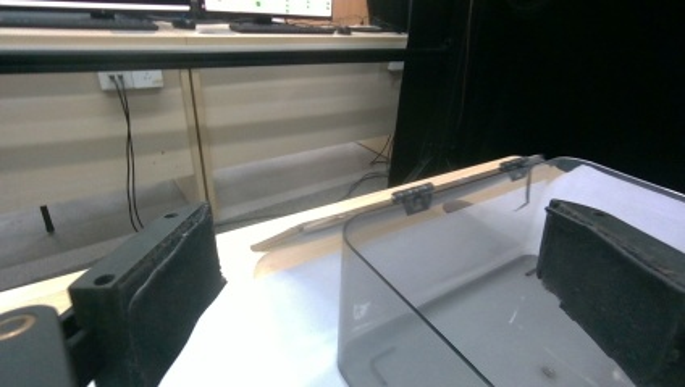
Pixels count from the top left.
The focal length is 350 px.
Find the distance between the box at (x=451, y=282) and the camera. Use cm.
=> 28.2 cm
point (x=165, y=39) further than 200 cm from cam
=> no
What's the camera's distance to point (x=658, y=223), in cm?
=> 38.6 cm
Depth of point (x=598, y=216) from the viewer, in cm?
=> 8.3 cm
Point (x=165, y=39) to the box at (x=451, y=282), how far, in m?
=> 1.141 m
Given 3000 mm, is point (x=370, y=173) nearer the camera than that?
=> yes
